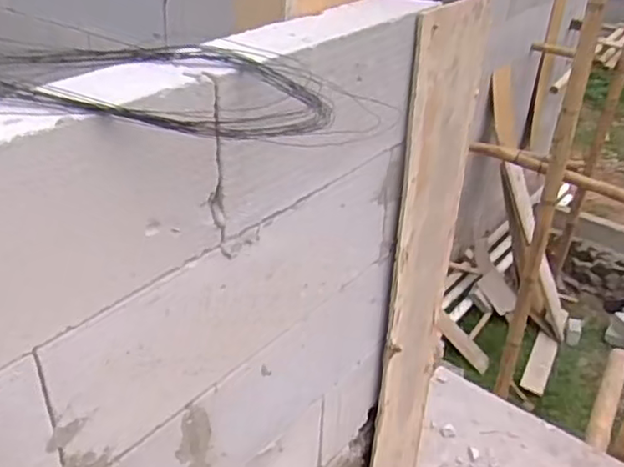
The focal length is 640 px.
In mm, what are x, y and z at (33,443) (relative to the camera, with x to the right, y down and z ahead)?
(-266, 201, 606)

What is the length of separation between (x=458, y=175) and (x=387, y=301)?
0.25 m

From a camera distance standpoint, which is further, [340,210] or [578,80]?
[578,80]

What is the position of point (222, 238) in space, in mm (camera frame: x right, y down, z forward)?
(-101, 5, 723)

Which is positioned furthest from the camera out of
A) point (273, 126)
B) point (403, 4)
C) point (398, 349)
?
point (398, 349)

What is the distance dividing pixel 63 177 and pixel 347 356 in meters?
0.68

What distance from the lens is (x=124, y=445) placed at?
28.23 inches

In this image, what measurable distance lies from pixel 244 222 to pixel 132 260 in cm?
15.7

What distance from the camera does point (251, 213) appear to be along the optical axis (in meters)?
0.75

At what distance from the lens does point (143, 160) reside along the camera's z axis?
1.939 feet

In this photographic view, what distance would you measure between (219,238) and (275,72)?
19.7 cm

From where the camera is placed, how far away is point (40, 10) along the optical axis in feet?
4.96

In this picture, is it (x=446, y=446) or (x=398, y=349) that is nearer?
(x=398, y=349)

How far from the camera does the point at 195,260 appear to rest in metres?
0.70

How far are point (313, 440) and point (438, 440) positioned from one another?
2.662 feet

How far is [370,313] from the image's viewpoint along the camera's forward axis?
1.11m

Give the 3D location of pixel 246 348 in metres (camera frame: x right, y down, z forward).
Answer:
(-0.087, 0.151, 0.846)

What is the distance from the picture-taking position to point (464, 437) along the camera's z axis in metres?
1.79

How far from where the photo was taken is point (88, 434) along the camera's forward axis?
66.4 cm

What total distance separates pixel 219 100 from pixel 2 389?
1.092 feet

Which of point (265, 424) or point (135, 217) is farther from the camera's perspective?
point (265, 424)

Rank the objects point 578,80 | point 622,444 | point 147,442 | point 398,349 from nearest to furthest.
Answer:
point 147,442, point 398,349, point 622,444, point 578,80

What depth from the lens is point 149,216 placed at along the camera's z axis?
0.62m
